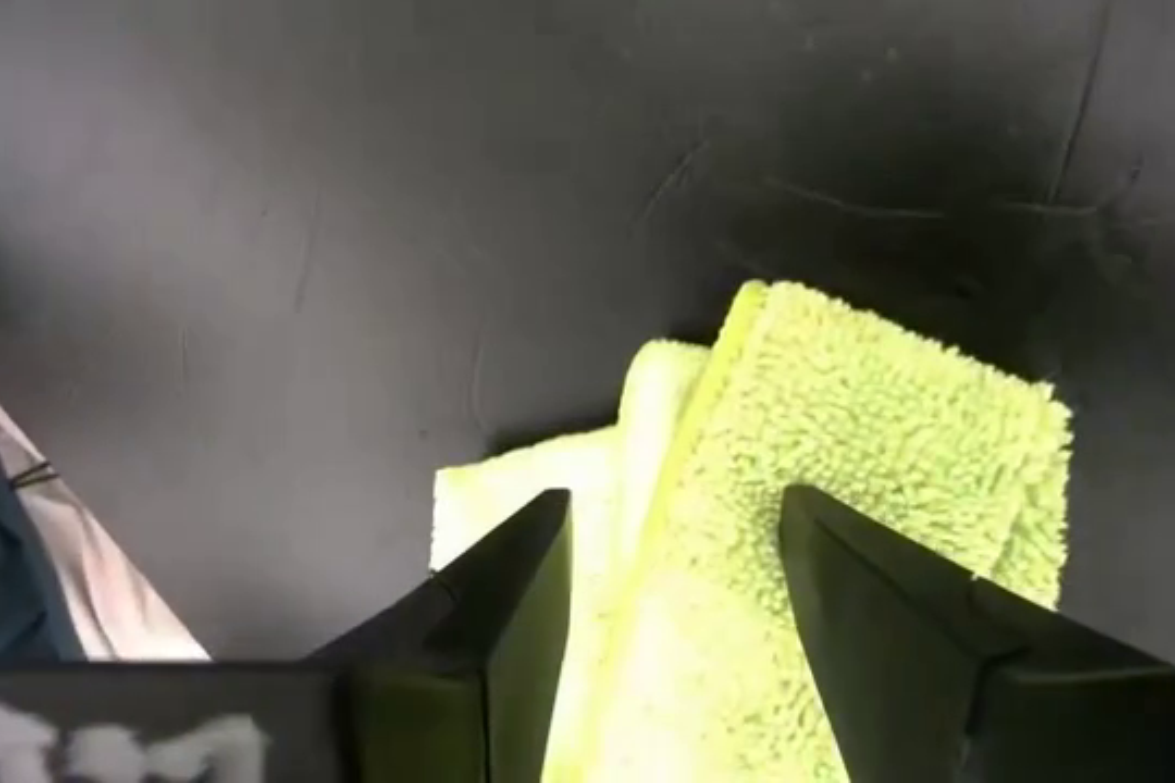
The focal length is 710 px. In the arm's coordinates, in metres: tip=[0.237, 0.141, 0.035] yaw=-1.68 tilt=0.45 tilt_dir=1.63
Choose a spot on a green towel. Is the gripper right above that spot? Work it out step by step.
Green towel: pixel (830, 403)
Where the gripper would land: (686, 501)
Offset right in the image ~ 0.018 m
Offset up in the image ~ 0.017 m
Image right, in the arm's axes = (cos(yaw), sin(yaw)) = (cos(-1.68), sin(-1.68)) = (-0.109, -0.994)
Image up, in the arm's axes = (-sin(yaw), cos(yaw)) = (0.994, -0.109)
Move = offset right * image right + offset up * image up = 0.018 * (-0.109, -0.994) + 0.017 * (0.994, -0.109) = (0.015, -0.020) m
New position = tip + move = (0.237, 0.141) + (0.015, -0.020) = (0.252, 0.121) m
Distance to move = sqrt(0.015**2 + (-0.020)**2) = 0.025 m
Lined up (within 0.02 m)? 0.025 >= 0.02, so no
